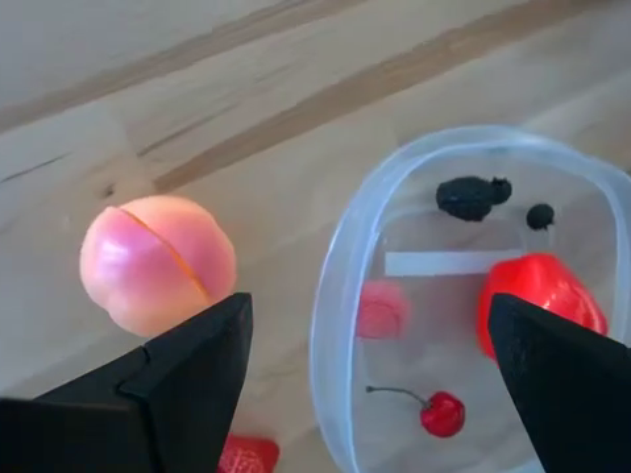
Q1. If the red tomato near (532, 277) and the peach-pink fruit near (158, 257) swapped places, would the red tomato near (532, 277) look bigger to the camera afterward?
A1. Yes

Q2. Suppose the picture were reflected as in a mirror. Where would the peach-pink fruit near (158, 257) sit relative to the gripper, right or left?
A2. Right

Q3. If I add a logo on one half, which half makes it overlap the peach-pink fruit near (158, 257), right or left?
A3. Left

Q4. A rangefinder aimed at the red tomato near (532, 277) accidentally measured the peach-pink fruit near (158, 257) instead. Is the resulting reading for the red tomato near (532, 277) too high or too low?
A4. Too low

